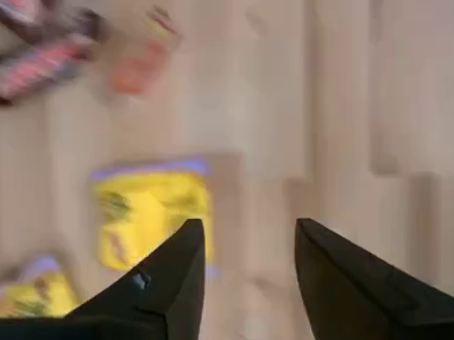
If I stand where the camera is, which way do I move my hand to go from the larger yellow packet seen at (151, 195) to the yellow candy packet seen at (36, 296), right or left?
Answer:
left
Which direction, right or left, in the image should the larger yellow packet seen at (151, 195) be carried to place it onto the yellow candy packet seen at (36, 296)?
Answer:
left
